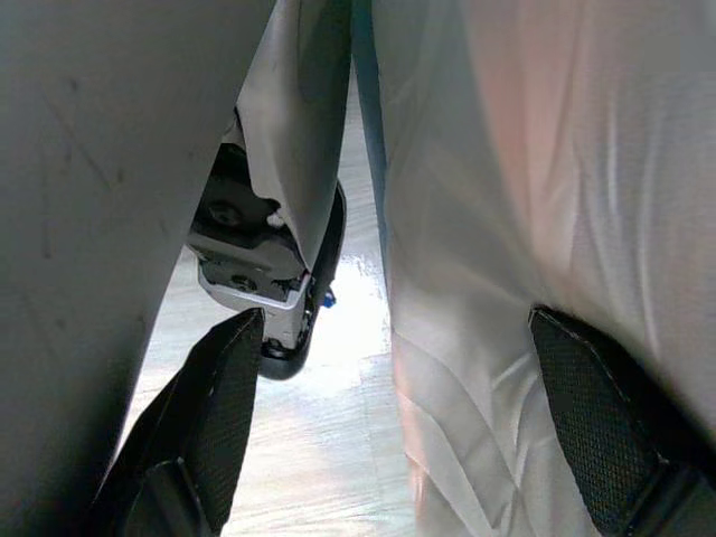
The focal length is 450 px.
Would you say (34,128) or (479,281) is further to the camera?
(479,281)

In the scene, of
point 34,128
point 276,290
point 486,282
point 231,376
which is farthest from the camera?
point 276,290

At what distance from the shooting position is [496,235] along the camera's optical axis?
0.109 metres

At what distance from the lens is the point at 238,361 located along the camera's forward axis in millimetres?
89

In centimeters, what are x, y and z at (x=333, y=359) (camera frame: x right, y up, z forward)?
(-3.4, -13.3, 62.3)

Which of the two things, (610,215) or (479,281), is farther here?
(479,281)

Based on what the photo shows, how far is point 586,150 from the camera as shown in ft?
0.252

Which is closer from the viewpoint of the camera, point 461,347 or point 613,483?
point 613,483

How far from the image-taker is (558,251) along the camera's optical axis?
9.3 cm

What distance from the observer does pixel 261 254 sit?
0.898ft

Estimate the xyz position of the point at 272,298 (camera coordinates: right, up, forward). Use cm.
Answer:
(-6.7, -2.8, 35.3)

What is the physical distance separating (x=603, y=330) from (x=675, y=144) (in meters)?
0.039

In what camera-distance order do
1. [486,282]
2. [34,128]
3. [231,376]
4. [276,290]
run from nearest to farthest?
[34,128]
[231,376]
[486,282]
[276,290]

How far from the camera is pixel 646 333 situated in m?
0.078

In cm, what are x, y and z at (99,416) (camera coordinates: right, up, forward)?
(-4.1, -2.4, 7.1)

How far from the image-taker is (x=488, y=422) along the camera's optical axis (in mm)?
132

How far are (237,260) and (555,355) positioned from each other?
0.801ft

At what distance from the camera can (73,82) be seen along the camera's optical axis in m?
0.062

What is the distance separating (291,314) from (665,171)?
326 millimetres

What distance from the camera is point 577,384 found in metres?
0.086

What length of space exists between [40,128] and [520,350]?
10.8 centimetres

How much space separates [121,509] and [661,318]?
0.085m

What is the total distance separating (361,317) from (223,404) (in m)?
0.536
